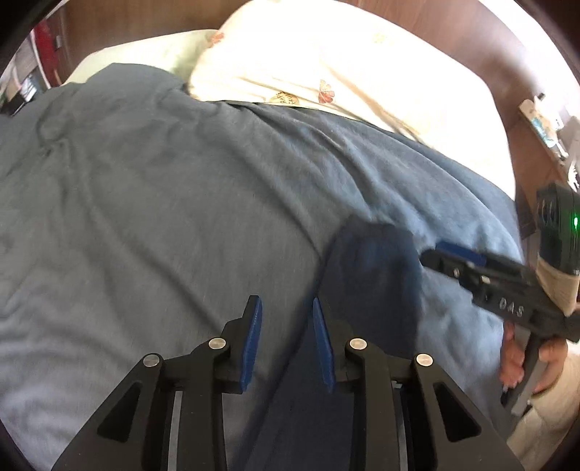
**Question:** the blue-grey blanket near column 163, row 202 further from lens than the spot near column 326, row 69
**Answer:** Nope.

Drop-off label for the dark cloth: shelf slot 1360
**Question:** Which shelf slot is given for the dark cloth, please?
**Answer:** The dark cloth should go to shelf slot 1360.

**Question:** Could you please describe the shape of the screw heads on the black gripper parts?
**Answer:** The screw heads are round.

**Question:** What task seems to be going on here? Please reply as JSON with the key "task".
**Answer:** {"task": "handling or folding a dark piece of fabric on a bed with grippers"}

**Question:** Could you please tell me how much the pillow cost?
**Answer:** Can't tell from the photo.

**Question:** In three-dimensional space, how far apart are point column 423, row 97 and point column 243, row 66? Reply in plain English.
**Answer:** 29.2 centimeters

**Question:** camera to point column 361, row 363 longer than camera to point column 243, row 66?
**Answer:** Nope.

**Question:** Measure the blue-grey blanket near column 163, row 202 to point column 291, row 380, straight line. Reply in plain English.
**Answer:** approx 22.3 centimeters

